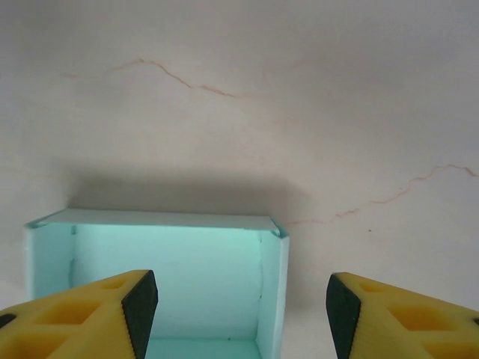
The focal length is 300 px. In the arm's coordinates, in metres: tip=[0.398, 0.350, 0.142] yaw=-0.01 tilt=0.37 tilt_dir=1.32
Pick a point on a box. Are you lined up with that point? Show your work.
Box: pixel (220, 265)
Going straight down, the gripper lands at: (225, 207)
Gap right in the image ~ -0.005 m
Gap up in the image ~ -0.045 m
Image right, in the arm's axes = (cos(yaw), sin(yaw)) = (cos(-0.01), sin(-0.01)) = (1.000, -0.010)
Image up, in the arm's axes = (-sin(yaw), cos(yaw)) = (0.010, 1.000)
Move = gap right * image right + gap up * image up = -0.005 * (1.000, -0.010) + (-0.045) * (0.010, 1.000) = (-0.005, -0.045) m
Target = tip + move = (0.398, 0.350) + (-0.005, -0.045) = (0.393, 0.305) m
Length of the move = sqrt((-0.005)**2 + (-0.045)**2) = 0.045 m
Lined up (within 0.02 m)? 0.045 >= 0.02, so no
